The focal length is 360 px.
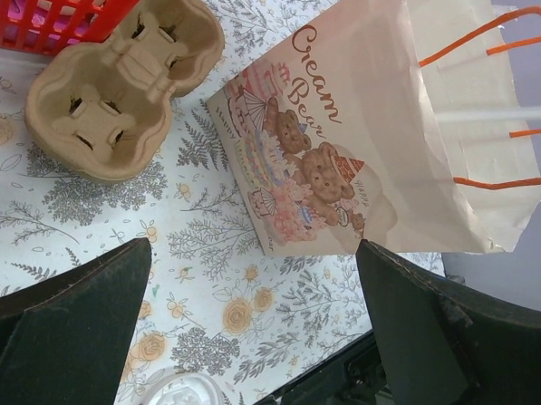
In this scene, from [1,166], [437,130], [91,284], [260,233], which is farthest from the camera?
[260,233]

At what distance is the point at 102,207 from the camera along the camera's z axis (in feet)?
1.129

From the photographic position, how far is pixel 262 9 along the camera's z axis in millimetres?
504

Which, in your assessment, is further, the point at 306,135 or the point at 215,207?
the point at 215,207

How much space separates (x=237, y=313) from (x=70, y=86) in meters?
0.296

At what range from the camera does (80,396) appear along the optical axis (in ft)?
0.294

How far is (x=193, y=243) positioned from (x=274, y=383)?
0.209 m

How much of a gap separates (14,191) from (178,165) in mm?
159

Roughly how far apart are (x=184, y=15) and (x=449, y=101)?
0.906ft

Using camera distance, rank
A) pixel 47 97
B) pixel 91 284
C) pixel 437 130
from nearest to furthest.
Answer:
pixel 91 284 → pixel 437 130 → pixel 47 97

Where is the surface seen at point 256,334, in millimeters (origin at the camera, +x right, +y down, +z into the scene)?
(-18, 163, 436)

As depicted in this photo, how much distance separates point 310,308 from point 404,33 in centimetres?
37.5

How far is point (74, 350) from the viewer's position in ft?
0.284

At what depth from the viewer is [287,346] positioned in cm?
46.4

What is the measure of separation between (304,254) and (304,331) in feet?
0.475

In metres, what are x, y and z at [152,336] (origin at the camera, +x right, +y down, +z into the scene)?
(-0.121, 0.138, 0.359)

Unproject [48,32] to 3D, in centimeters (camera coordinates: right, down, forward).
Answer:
(-17.7, -13.6, 27.5)

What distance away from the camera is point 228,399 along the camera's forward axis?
1.325 ft

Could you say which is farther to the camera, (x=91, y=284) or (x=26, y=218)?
(x=26, y=218)

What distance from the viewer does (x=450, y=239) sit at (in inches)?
10.21

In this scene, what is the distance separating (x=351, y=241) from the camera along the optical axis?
0.342 metres

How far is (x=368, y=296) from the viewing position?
0.449 ft

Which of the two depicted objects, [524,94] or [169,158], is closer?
[169,158]
